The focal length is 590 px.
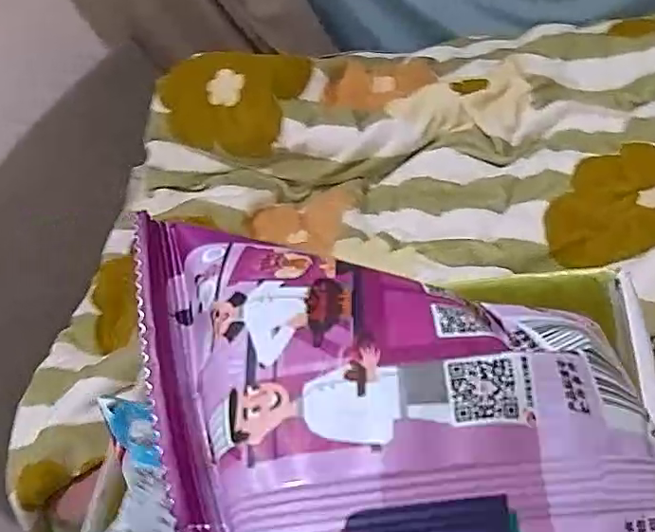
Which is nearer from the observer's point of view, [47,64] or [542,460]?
[542,460]

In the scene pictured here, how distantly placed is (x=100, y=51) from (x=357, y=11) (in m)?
0.689

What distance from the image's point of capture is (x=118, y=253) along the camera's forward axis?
1071 mm

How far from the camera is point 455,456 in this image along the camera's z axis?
0.068 m

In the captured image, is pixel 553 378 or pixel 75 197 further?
pixel 75 197

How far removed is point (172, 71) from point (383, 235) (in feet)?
1.992

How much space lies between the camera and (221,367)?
87 millimetres

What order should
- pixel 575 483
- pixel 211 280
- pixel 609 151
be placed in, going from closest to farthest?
pixel 575 483, pixel 211 280, pixel 609 151

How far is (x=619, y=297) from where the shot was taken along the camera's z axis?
18.5 cm

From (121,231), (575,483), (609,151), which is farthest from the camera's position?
(121,231)

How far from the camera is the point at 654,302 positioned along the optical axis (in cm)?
48.7

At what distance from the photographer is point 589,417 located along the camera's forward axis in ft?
0.237

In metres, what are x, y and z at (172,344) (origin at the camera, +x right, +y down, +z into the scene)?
(-0.026, 0.012, 0.096)

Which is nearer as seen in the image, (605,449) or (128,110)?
(605,449)

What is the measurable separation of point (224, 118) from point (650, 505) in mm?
1059

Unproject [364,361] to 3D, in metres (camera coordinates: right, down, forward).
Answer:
(0.005, 0.013, 0.078)

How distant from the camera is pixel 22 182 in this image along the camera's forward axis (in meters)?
1.134

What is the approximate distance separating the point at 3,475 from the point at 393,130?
98.4cm

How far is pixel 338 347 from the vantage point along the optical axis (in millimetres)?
80

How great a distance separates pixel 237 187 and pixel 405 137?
329 mm

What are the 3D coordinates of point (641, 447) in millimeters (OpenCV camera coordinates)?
(44, 25, 71)

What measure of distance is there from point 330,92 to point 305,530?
1039mm

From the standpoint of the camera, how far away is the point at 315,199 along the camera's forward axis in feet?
3.300
